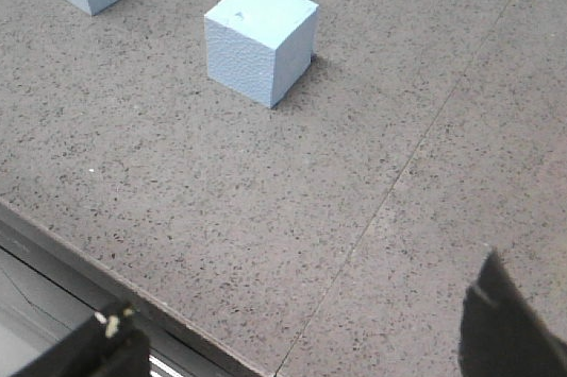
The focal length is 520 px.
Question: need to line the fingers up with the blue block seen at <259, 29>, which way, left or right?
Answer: left

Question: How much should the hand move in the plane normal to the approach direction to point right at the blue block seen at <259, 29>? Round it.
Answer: left by 3 cm; up by 5 cm

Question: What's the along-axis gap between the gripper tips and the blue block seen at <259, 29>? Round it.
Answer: ~28 cm

